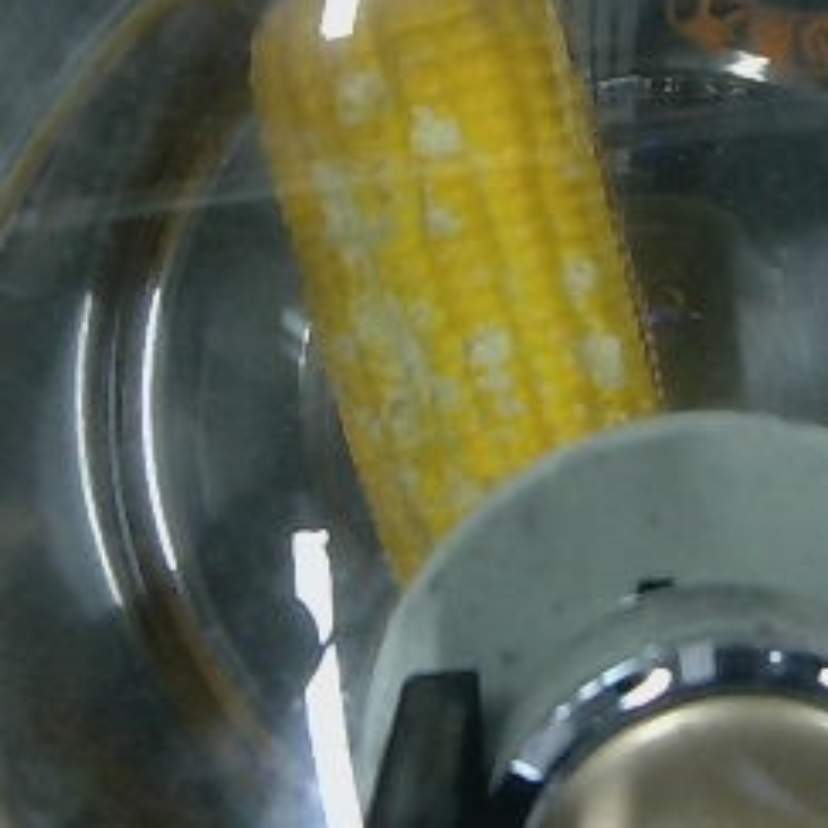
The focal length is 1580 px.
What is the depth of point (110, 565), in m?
0.243
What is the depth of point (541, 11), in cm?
23.5
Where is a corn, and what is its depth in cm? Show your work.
Location: (480, 341)
Opposite edges: (302, 284), (608, 206)
Size in the image = √((608 − 302)² + (284 − 206)²) = 316 px
Real size ≈ 4.8 cm
Distance from the camera = focal length × real size / size in the image = 1580 × 4.8 / 316 = 24.0 cm
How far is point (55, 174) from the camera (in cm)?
22.0
